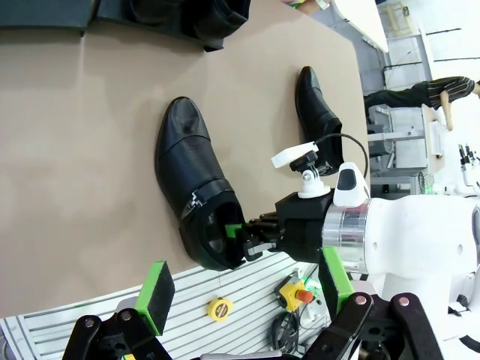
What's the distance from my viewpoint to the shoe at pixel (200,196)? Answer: Estimated at 37.2 centimeters.
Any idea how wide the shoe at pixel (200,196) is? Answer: Approximately 9.4 centimeters.
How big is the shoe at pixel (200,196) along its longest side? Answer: That's around 25.0 centimeters.
